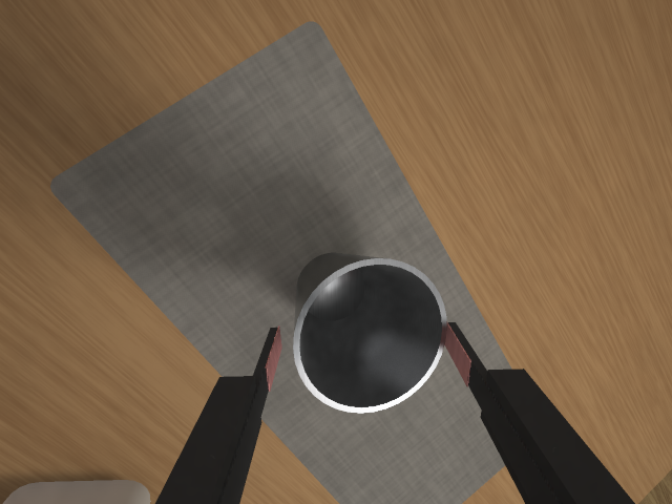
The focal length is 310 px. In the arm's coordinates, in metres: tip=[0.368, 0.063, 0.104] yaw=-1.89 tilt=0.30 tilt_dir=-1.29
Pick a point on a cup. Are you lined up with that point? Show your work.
Cup: at (365, 331)
Going straight down, the gripper lands at: (333, 297)
Offset right in the image ≈ 0.016 m
Offset up in the image ≈ -0.018 m
Image right, in the arm's axes = (cos(yaw), sin(yaw)) = (cos(-1.89), sin(-1.89)) = (-0.314, -0.949)
Image up, in the arm's axes = (-sin(yaw), cos(yaw)) = (0.949, -0.314)
Move = offset right × image right + offset up × image up = 0.016 × (-0.314, -0.949) + (-0.018) × (0.949, -0.314) = (-0.022, -0.010) m
Goal = tip + move = (0.368, 0.063) + (-0.022, -0.010) = (0.346, 0.053) m
Length of the move = √((-0.022)² + (-0.010)²) = 0.024 m
Lined up (within 0.02 m)? 0.024 ≥ 0.02, so no
